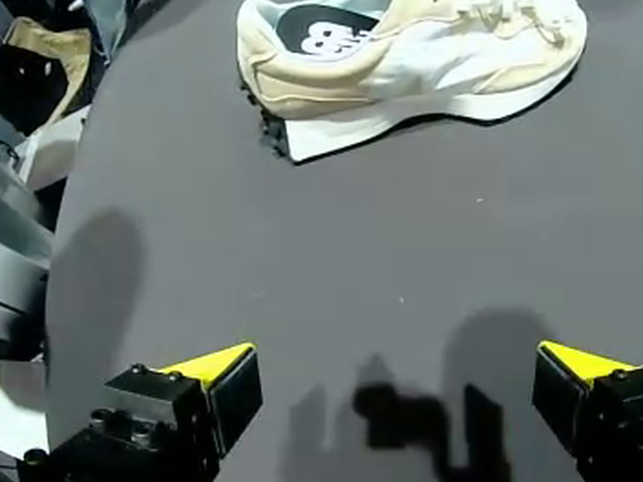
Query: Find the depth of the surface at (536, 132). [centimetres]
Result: about 25.8 centimetres
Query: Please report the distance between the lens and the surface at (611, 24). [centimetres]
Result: about 27.8 centimetres
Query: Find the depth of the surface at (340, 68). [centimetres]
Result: about 22.5 centimetres
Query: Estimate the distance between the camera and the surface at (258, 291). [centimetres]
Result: about 27.0 centimetres
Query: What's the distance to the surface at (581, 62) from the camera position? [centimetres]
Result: about 27.0 centimetres
